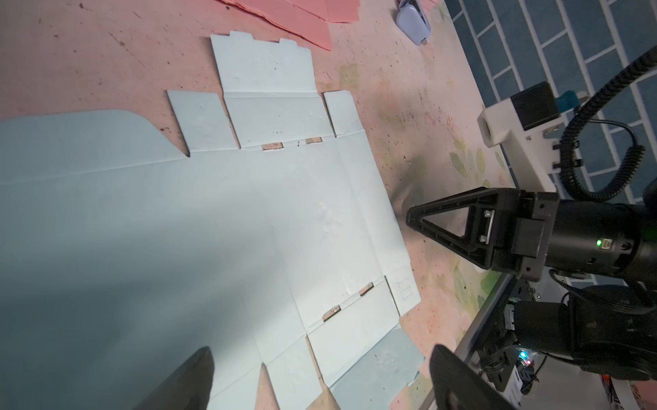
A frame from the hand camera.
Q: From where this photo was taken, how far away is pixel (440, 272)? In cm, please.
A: Measured from the camera, pixel (440, 272) is 29.7 cm away.
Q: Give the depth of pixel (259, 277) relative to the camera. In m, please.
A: Along the camera's viewing axis, pixel (259, 277) is 0.175 m out.
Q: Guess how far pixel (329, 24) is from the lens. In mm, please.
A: Pixel (329, 24) lies at roughly 270 mm from the camera.
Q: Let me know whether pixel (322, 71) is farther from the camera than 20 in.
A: No.
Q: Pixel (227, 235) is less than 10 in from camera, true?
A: Yes.
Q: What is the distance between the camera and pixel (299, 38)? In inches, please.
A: Looking through the camera, pixel (299, 38) is about 9.5 in away.
